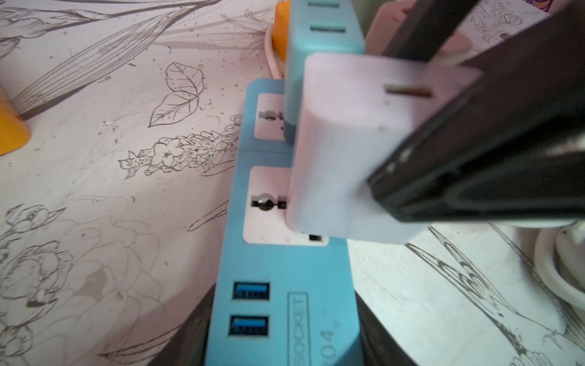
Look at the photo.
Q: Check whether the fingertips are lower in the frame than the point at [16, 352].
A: no
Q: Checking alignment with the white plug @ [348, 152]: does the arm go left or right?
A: right
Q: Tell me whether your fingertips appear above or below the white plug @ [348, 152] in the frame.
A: below
